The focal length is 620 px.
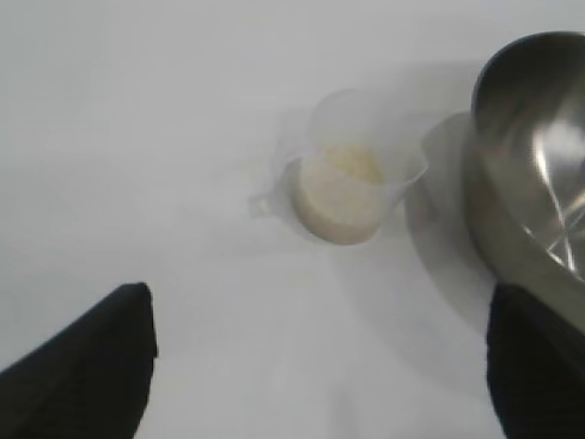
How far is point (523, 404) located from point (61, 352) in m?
0.075

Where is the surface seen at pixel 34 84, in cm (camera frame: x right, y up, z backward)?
(-15.8, 8.3, -38.5)

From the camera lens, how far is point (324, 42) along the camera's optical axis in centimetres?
46.4

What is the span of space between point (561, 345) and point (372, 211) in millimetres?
239

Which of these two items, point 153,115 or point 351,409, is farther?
point 153,115

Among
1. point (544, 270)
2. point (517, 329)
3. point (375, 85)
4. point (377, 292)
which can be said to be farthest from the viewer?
point (375, 85)

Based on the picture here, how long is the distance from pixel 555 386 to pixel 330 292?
0.258 m

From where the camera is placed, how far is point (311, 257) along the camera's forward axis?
1.182 ft

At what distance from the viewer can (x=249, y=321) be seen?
0.332 m

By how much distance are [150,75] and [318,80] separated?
0.117 metres

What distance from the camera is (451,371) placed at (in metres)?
0.341

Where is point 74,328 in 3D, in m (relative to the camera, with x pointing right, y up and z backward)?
(-0.035, -0.017, -0.102)

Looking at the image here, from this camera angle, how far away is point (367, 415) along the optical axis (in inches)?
12.53

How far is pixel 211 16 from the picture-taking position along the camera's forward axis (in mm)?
453

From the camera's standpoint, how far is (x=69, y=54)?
40.4 cm

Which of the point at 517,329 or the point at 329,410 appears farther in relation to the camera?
the point at 329,410

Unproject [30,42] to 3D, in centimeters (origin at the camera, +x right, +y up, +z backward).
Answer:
(-16.7, 11.4, -40.2)

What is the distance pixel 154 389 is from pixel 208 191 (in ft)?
0.386

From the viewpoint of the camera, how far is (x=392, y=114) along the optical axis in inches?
17.20

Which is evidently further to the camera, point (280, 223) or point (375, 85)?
point (375, 85)

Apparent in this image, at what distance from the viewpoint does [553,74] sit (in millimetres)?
400

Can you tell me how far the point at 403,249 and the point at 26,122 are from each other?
0.772 feet

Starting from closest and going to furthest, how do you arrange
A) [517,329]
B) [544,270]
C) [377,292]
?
[517,329]
[544,270]
[377,292]
